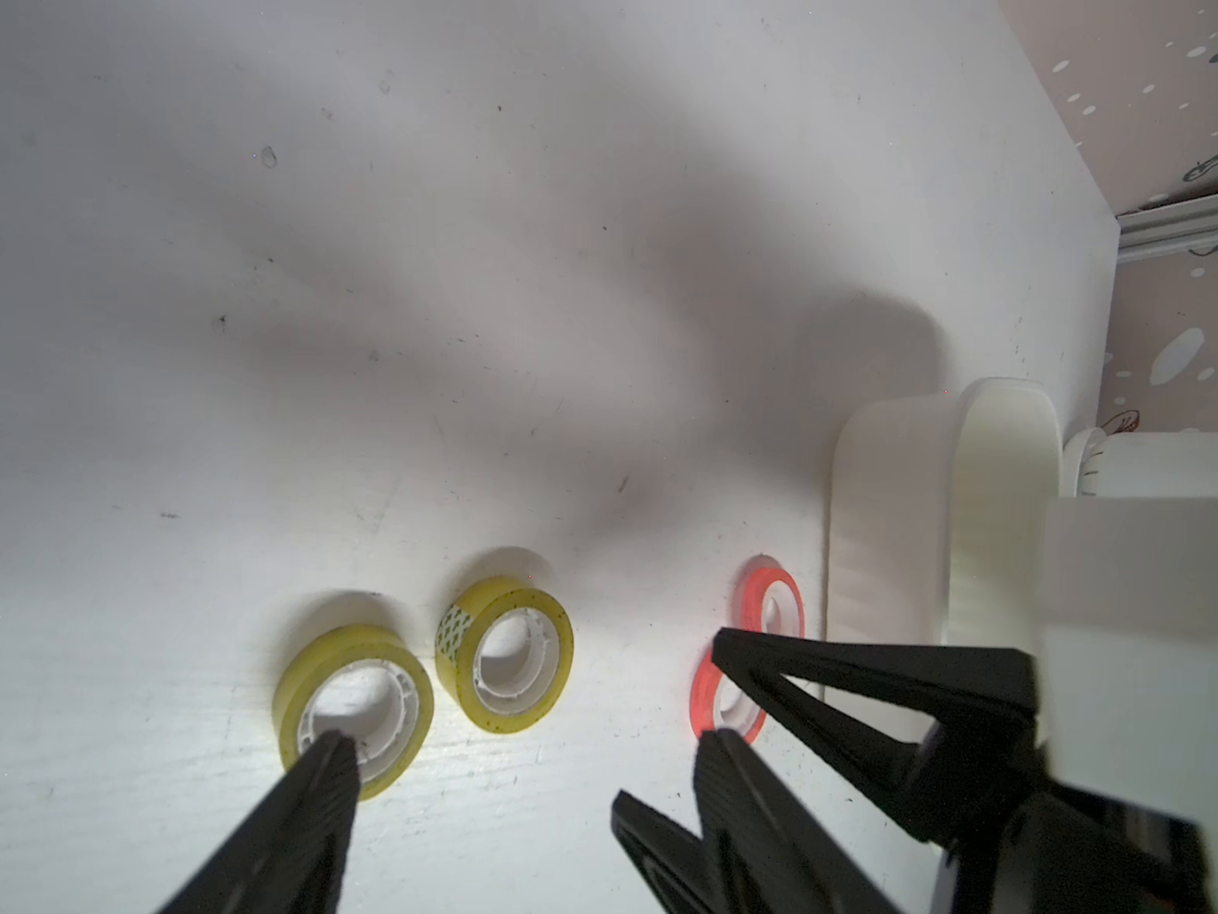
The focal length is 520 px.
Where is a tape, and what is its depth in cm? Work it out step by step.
Location: (505, 617)
Opposite edges: (455, 602), (555, 702)
Size in the image = sqrt((555 - 455)^2 + (702 - 602)^2) = 141 px
Physical size ≈ 5.1 cm
Distance = focal length * physical size / size in the image = 520 * 5.1 / 141 = 18.8 cm
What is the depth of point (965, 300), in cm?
39.9
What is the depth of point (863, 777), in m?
0.149
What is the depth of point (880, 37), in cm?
32.2
